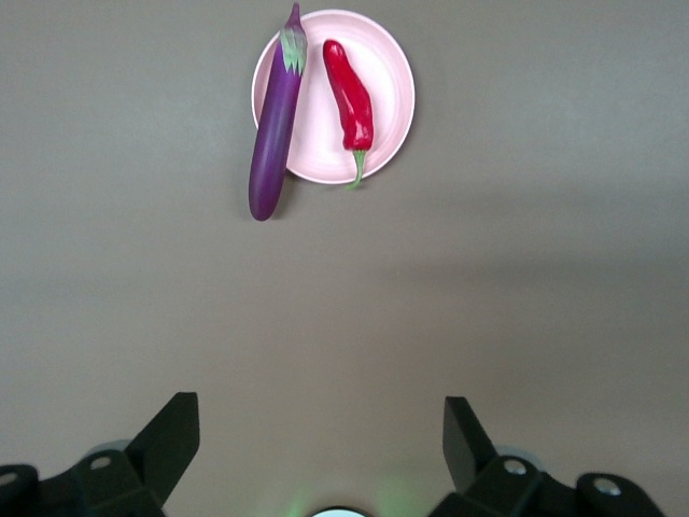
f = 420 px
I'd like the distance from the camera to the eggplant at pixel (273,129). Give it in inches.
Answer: Approximately 18.7 in
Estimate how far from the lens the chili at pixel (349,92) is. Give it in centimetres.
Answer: Approximately 48.7 cm
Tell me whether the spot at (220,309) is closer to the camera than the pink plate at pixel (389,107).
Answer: No
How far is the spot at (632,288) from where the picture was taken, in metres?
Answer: Approximately 0.575 m
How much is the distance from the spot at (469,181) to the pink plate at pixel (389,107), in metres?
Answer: Approximately 0.142 m
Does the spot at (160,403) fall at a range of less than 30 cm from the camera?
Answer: No
